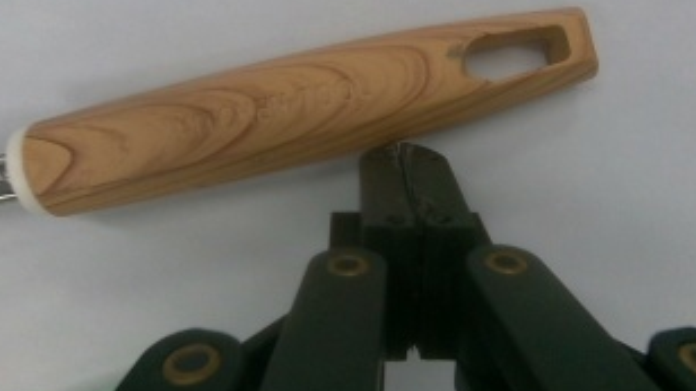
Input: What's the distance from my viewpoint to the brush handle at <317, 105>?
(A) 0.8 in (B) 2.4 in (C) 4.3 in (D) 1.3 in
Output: C
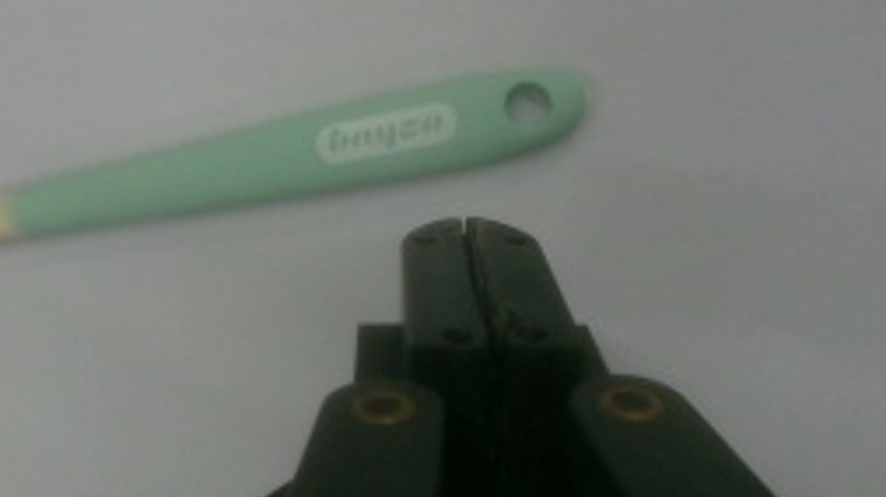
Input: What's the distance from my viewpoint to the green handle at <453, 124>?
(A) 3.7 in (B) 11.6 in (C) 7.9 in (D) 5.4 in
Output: D
